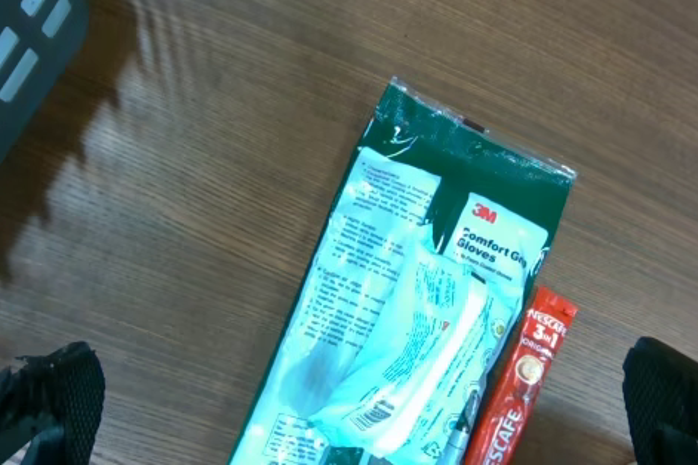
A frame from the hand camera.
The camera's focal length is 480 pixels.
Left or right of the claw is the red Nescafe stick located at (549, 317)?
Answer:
right
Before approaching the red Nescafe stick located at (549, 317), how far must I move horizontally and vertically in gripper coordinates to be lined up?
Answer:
right 11.0 centimetres / down 12.8 centimetres
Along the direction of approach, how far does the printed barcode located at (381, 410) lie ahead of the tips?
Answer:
approx. 9.8 centimetres
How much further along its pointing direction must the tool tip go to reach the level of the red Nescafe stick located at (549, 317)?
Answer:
approx. 16.8 centimetres
